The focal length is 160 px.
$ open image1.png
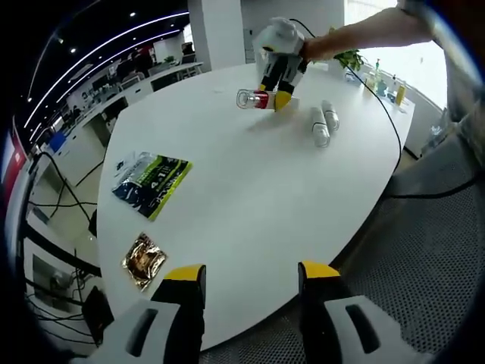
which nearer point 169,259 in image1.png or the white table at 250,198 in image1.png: Point 169,259 in image1.png
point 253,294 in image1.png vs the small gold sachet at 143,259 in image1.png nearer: Point 253,294 in image1.png
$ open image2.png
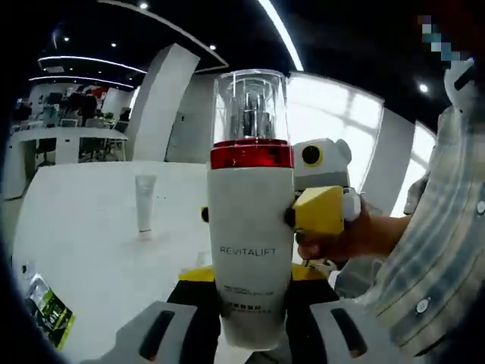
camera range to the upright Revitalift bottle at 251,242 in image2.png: 6.8 cm
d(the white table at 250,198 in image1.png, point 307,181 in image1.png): 8.5 cm
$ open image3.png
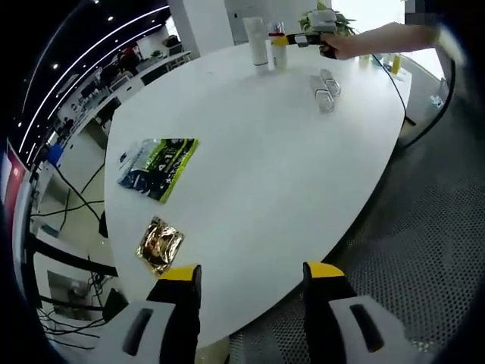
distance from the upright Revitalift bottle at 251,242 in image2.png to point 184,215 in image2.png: 56.0 cm
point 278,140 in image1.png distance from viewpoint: 27.9 cm
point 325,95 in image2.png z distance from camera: 205.3 cm
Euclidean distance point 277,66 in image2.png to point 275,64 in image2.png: 6.8 cm
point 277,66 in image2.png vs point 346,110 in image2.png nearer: Point 346,110 in image2.png
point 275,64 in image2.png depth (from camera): 224.5 cm
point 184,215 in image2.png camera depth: 56.5 cm
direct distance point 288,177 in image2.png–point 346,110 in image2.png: 273.1 cm
